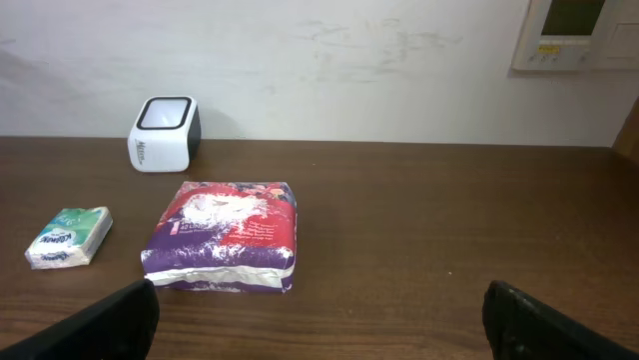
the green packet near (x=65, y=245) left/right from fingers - 25.4 cm to the left
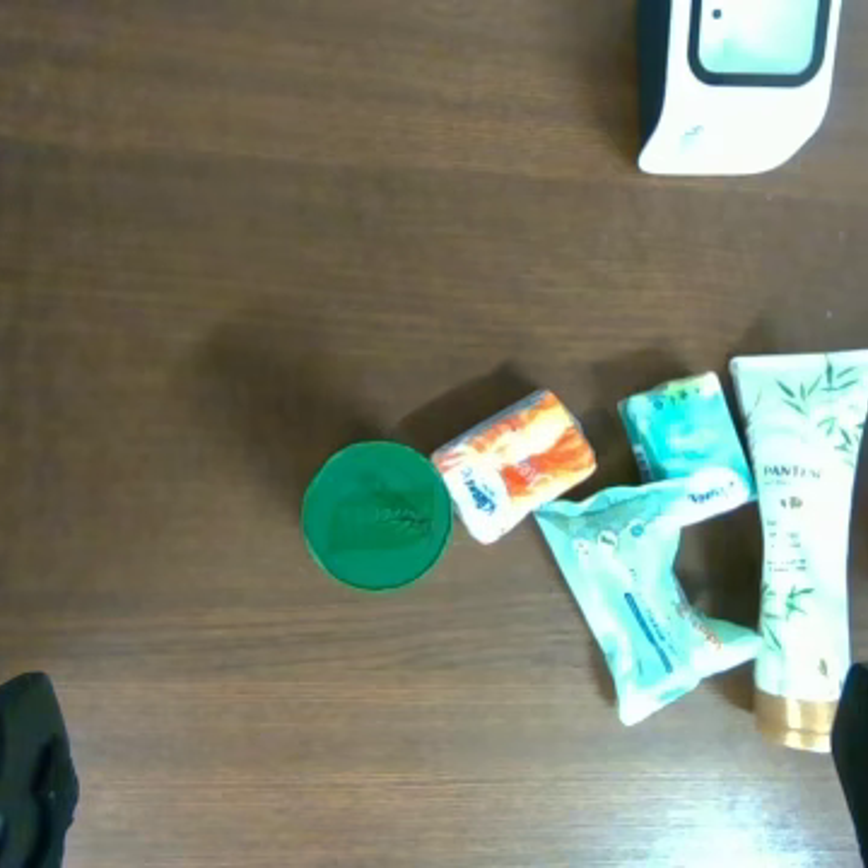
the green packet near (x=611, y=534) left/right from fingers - 7.9 cm to the right
